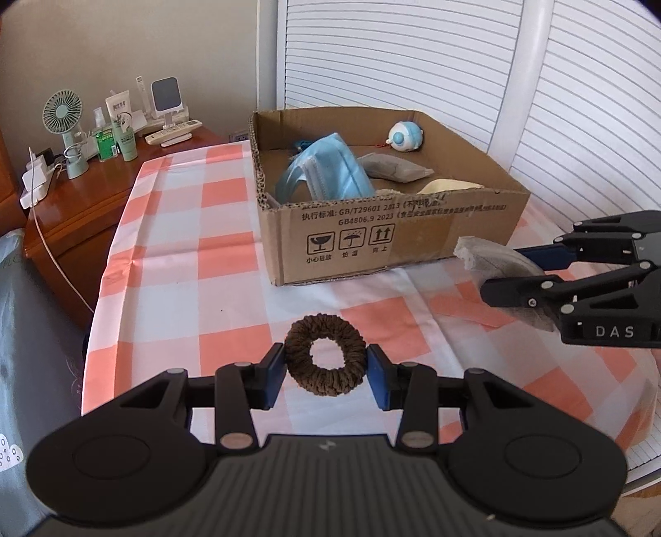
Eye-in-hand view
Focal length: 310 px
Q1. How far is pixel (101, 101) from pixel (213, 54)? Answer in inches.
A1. Straight line: 14.4 in.

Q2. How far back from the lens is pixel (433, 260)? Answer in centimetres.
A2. I'd say 28.3 cm.

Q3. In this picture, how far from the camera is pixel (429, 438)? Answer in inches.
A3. It's 2.4 in away.

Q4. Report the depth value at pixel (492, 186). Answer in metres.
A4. 0.297 m from the camera.

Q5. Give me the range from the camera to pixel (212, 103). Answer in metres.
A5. I'd say 0.828 m.

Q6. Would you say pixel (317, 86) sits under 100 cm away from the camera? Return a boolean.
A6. true

